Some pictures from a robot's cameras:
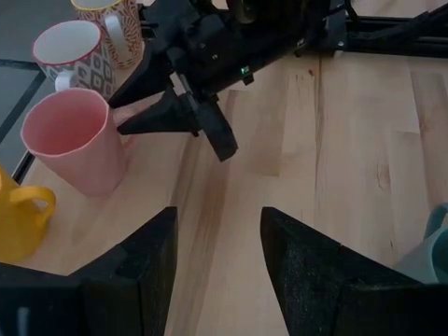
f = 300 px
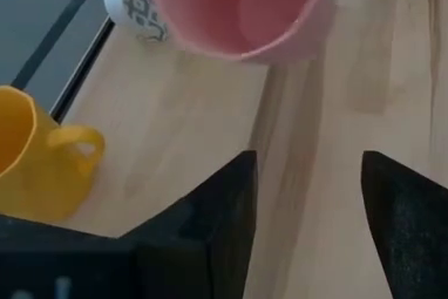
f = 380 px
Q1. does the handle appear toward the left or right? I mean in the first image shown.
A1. Left.

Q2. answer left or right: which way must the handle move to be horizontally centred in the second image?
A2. Right.

